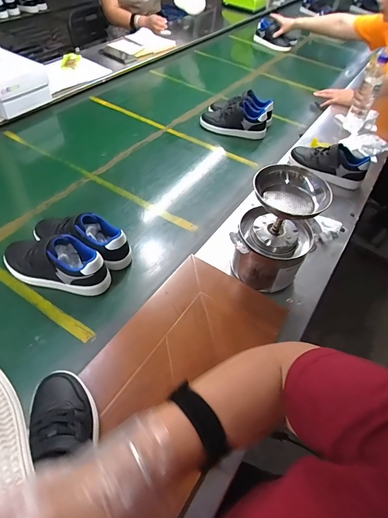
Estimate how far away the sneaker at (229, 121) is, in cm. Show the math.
Edges: (199, 118), (266, 128)
True size parallel to the image plane ≈ 24.1 cm
Size in the image = √((266 - 199)² + (128 - 118)²) = 68 px
Focal length ≈ 320 px
Depth = focal length · true size / size in the image = 320 · 24.1 / 68 = 113.4 cm
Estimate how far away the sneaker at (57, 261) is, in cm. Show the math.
Edges: (3, 255), (111, 278)
True size parallel to the image plane ≈ 21.9 cm
Size in the image = √((111 - 3)² + (278 - 255)²) = 110 px
Depth = focal length · true size / size in the image = 320 · 21.9 / 110 = 63.7 cm
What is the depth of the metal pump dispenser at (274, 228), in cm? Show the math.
Edges: (304, 168), (251, 288)
True size parallel to the image plane ≈ 24.7 cm
Size in the image = √((304 - 251)² + (288 - 168)²) = 131 px
Depth = focal length · true size / size in the image = 320 · 24.7 / 131 = 60.3 cm
